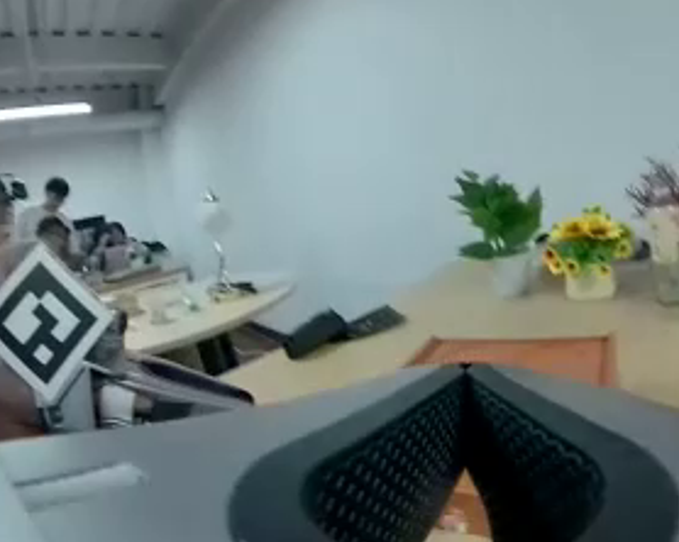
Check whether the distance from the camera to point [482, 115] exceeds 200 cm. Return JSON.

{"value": false}

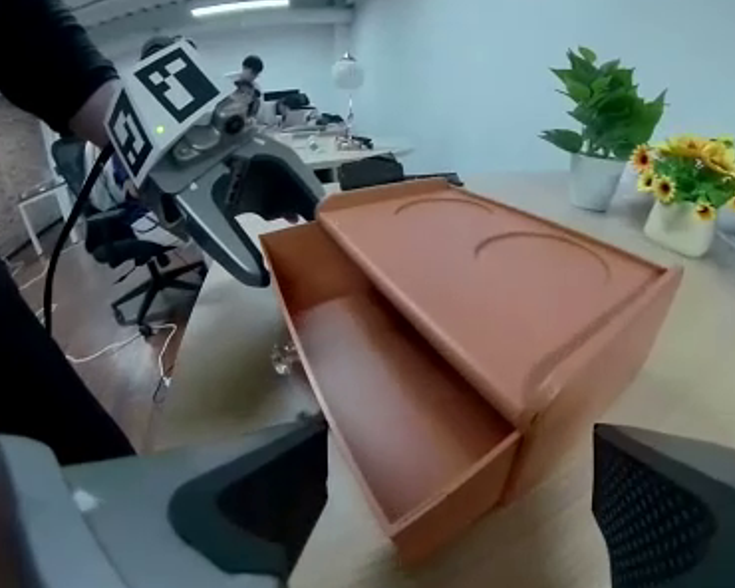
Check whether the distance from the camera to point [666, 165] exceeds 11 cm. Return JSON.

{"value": true}

